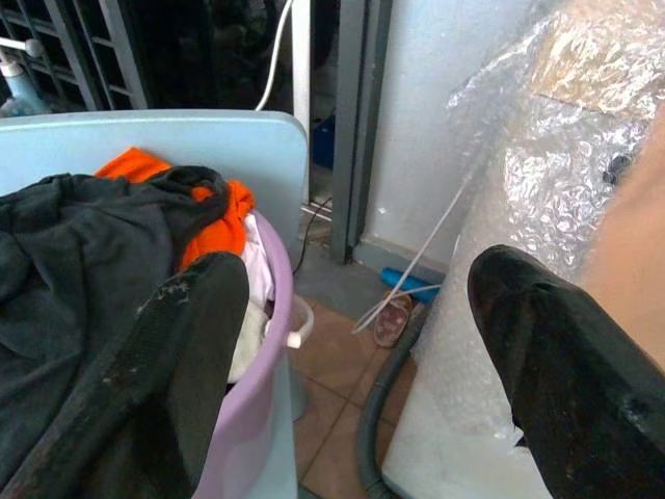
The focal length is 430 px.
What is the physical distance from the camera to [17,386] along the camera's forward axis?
0.832ft

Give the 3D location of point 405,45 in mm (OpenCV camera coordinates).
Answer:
(137, -383, 786)

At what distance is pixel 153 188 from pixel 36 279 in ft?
0.41

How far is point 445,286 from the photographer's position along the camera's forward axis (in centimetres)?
35.1

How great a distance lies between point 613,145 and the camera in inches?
8.33

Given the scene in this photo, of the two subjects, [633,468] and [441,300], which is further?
[441,300]

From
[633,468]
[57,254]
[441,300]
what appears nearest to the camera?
[633,468]

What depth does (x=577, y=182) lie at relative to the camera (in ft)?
0.75

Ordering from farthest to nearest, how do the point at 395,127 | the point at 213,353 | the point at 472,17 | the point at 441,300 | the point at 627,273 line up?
the point at 395,127 > the point at 472,17 > the point at 441,300 > the point at 627,273 > the point at 213,353

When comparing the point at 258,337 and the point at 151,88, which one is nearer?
the point at 258,337

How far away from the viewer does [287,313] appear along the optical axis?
338mm

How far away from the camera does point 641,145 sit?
0.657ft

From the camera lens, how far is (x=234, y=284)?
0.10 m

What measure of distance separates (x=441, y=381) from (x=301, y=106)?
2.730ft

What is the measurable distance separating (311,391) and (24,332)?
0.71m

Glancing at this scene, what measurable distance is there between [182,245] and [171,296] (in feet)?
0.96

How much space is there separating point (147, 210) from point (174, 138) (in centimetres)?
12.4

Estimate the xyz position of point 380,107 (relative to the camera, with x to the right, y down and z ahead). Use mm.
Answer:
(99, -294, 871)

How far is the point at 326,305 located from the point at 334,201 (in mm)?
251

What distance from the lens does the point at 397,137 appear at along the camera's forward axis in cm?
88.9

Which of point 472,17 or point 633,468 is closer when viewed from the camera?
point 633,468

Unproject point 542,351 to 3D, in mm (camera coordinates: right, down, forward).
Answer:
(36, 18, 72)

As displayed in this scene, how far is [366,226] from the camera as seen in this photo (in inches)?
41.34
